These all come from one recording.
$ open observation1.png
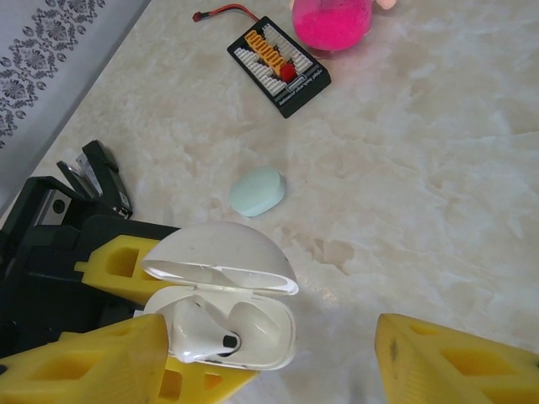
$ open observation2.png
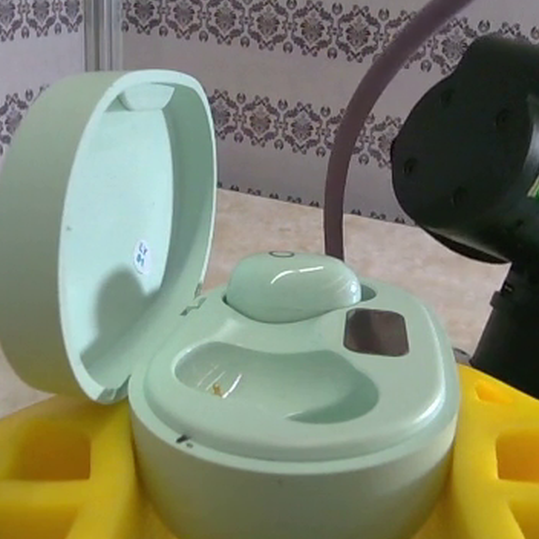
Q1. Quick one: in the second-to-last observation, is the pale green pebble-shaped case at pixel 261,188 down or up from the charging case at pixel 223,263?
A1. Up

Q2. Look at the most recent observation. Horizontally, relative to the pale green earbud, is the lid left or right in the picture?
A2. Left

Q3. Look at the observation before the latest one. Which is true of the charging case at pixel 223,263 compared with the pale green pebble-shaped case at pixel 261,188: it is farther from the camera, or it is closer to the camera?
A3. Closer

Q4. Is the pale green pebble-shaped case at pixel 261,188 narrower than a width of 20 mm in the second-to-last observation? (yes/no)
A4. No

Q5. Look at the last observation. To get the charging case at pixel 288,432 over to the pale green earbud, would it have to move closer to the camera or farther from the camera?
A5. Farther

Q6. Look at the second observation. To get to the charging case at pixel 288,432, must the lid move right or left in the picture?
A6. Right

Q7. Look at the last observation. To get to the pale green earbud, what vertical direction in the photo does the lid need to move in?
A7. Down

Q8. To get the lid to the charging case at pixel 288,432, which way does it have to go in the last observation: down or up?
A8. Down

